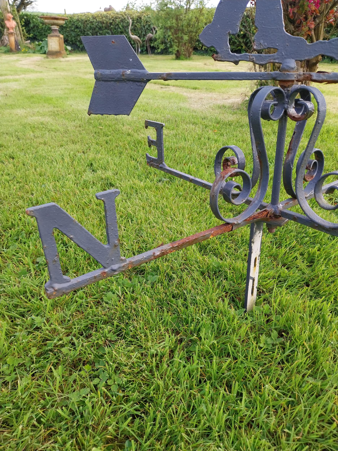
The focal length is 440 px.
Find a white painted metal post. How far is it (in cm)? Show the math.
Location: (253, 265)
Endpoints: (249, 311), (258, 221)
Size in the image = √((258 - 249)² + (311 - 221)²) = 90 px
Physical size ≈ 17.1 cm
Distance = focal length × physical size / size in the image = 440 × 17.1 / 90 = 83.6 cm
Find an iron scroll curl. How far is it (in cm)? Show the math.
Location: (258, 158)
Endpoints: (226, 221), (273, 87)
Size in the image = √((273 - 226)² + (221 - 87)²) = 142 px
Physical size ≈ 24.9 cm
Distance = focal length × physical size / size in the image = 440 × 24.9 / 142 = 77.2 cm
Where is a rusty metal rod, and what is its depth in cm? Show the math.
Location: (145, 258)
Endpoints: (46, 294), (268, 211)
Size in the image = √((268 - 46)² + (294 - 211)²) = 237 px
Physical size ≈ 40.6 cm
Distance = focal length × physical size / size in the image = 440 × 40.6 / 237 = 75.4 cm
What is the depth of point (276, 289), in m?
0.87
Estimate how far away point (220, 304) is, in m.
0.84
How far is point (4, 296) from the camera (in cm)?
86.8
